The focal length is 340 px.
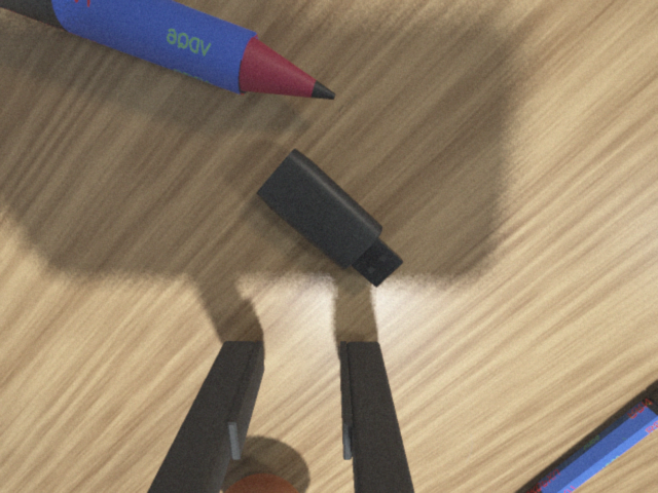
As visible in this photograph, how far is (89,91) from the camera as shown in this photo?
0.321 ft

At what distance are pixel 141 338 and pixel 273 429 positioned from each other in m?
0.062

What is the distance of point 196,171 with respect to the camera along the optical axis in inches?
4.10

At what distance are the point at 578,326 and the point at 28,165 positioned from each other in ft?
0.616

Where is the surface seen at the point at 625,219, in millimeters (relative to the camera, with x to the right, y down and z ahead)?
(93, -9, 106)

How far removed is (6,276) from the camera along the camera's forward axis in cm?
11.6

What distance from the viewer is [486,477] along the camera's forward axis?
140 mm

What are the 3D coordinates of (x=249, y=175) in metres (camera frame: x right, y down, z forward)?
(-0.024, -0.022, 0.104)

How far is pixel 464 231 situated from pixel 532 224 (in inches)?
0.83

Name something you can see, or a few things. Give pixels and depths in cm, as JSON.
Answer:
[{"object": "marker", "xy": [178, 42], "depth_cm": 8.0}, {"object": "plug", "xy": [328, 218], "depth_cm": 9.8}]

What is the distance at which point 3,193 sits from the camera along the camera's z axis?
4.23 inches

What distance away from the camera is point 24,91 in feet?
0.322

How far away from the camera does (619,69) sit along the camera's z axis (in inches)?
3.68

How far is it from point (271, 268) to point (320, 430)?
0.232 ft

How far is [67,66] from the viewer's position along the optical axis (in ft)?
0.314
